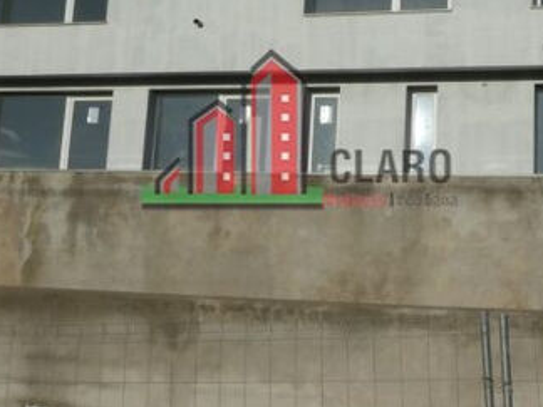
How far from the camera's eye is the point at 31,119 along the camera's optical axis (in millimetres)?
14152

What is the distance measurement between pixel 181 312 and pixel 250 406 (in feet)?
3.06

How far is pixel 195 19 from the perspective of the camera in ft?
43.0

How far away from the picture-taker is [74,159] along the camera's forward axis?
13.8 m

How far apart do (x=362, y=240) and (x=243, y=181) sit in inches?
56.8

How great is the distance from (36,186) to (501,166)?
556 cm

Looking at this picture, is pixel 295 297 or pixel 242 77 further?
pixel 242 77

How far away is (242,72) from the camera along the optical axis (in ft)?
42.4

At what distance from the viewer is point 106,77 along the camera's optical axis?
13.6 metres

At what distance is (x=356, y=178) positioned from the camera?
9845 mm

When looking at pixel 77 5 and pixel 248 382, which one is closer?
pixel 248 382

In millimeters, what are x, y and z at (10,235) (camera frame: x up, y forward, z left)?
(-336, 10658, 2833)

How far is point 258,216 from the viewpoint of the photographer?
9.95 metres

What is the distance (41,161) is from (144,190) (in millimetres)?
4261

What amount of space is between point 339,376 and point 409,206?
2448mm

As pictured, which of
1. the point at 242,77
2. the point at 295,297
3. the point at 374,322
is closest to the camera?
the point at 374,322

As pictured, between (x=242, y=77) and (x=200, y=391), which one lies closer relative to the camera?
(x=200, y=391)

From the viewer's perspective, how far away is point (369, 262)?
9582 mm

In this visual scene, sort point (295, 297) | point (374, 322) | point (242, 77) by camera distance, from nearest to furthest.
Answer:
point (374, 322), point (295, 297), point (242, 77)

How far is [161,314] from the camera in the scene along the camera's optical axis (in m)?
8.01

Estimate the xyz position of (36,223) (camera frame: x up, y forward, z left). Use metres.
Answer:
(-0.21, 10.56, 2.54)

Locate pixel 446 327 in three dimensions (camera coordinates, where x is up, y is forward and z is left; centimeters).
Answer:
(-95, 752, -136)

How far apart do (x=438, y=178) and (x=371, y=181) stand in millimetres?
669
